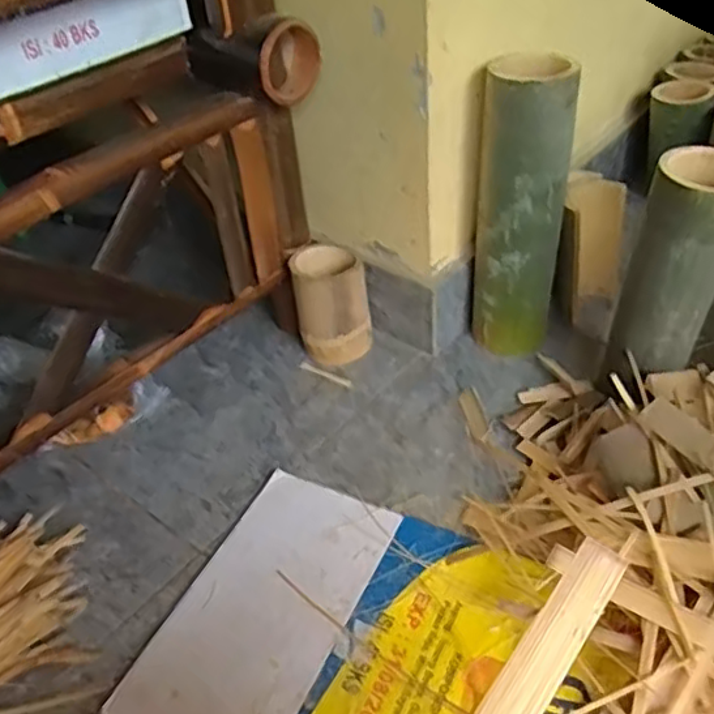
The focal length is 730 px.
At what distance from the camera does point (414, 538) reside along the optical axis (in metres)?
0.684

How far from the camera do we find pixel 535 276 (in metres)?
0.825

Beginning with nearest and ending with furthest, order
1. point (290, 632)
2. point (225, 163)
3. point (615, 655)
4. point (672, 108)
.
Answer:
point (615, 655) < point (290, 632) < point (225, 163) < point (672, 108)

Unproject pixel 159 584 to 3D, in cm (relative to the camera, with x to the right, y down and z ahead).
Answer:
(-18.4, 21.2, 68.2)

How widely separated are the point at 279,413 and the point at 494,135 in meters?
0.382

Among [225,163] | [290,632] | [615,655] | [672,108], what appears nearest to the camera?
[615,655]

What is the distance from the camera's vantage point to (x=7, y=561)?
25.30 inches

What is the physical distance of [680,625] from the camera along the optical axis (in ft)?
1.781

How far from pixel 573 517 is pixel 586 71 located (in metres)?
0.664

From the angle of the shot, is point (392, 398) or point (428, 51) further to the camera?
point (392, 398)

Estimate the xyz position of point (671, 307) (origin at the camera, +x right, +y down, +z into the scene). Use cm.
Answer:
(29.7, -4.7, 68.8)

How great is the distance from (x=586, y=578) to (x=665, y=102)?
35.73 inches

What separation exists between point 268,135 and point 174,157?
130 mm

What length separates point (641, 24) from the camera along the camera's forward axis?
1063mm

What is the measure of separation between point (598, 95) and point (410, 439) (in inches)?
23.67

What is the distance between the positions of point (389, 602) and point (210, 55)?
1.916ft

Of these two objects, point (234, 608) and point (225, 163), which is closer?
point (234, 608)

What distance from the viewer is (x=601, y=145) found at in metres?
1.085

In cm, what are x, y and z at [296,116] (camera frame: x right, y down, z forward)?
(-6.9, -27.8, 84.5)

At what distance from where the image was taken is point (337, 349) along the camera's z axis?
87.0 cm

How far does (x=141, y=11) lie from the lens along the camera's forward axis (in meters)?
0.683

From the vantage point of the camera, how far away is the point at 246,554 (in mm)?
683

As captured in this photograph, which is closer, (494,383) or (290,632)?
(290,632)
